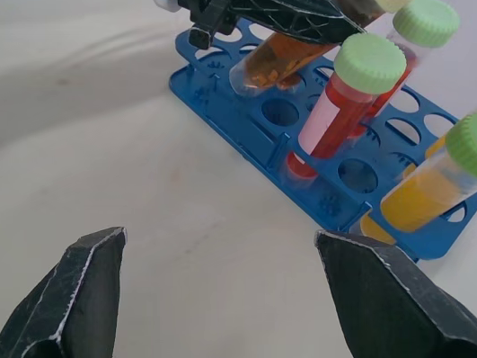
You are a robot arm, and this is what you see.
The breadth of the green cap at 370,63 is about 3.2 cm.
From the lens, the green cap at 370,63 is about 17.5 cm away.
